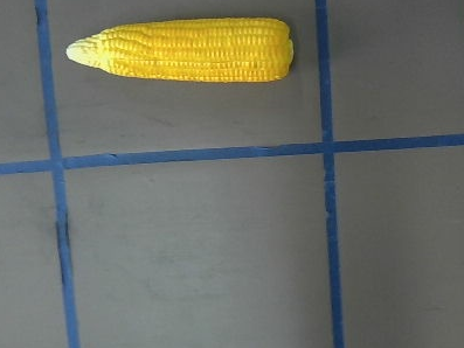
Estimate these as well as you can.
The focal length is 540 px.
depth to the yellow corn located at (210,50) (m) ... 0.425
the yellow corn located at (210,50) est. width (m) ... 0.047
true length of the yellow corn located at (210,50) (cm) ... 18.4
